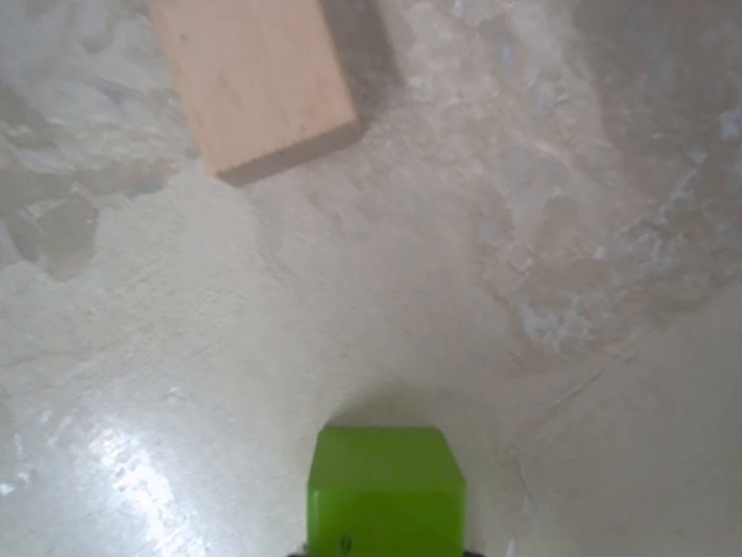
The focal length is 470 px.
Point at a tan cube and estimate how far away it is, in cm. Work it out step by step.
Pixel: (242, 27)
Edges: (182, 97), (333, 41)
Apparent span = sqrt((333 - 182)**2 + (97 - 41)**2) = 161 px
Real span ~ 2.9 cm
Distance from the camera = focal length * real span / apparent span = 470 * 2.9 / 161 = 8.5 cm
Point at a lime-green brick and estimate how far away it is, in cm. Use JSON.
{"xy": [386, 480], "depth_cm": 8.9}
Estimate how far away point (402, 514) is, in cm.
8.6
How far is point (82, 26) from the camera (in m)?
0.099
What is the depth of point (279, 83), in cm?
8.4
